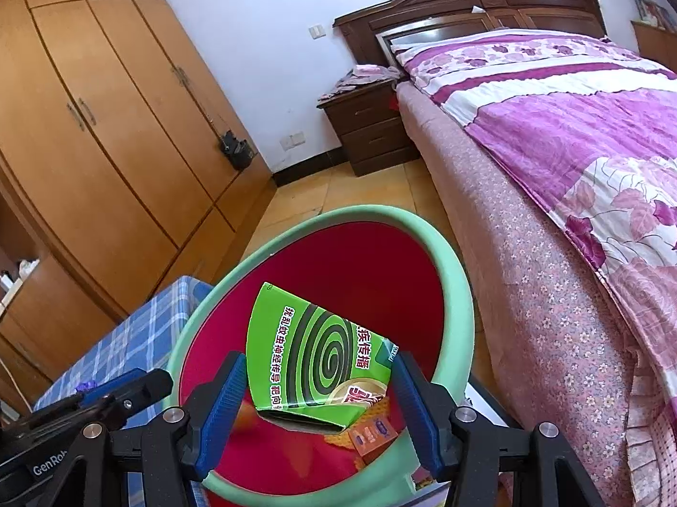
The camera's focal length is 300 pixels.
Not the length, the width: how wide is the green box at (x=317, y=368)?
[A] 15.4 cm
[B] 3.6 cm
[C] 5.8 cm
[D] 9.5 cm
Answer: C
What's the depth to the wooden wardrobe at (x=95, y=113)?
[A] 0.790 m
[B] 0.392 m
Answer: A
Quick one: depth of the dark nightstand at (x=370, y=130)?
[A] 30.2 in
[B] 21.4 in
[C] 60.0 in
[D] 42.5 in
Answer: C
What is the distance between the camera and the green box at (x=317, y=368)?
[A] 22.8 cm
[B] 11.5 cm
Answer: B
